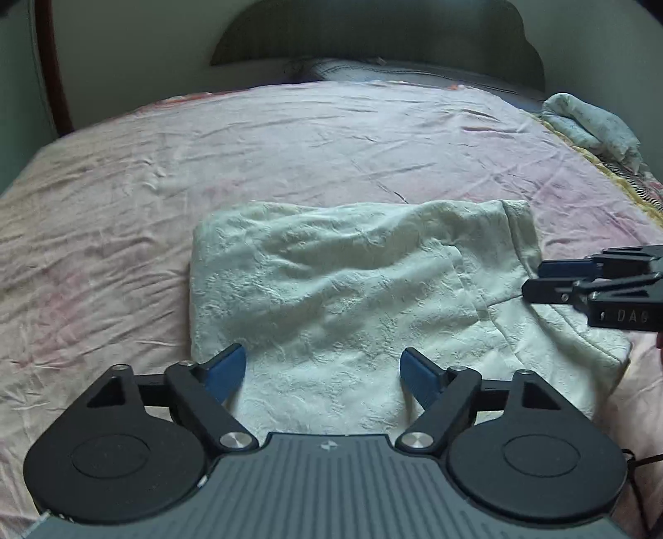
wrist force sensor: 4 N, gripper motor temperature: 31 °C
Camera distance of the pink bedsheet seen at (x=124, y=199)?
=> About 29.0 centimeters.
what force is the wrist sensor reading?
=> the wrist sensor is reading 4 N.
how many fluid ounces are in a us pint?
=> there are 16 us fluid ounces in a us pint.
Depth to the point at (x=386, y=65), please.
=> About 115.0 centimeters.
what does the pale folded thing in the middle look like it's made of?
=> textured, soft fabric
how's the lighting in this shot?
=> soft and a bit dim
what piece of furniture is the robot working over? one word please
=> bed
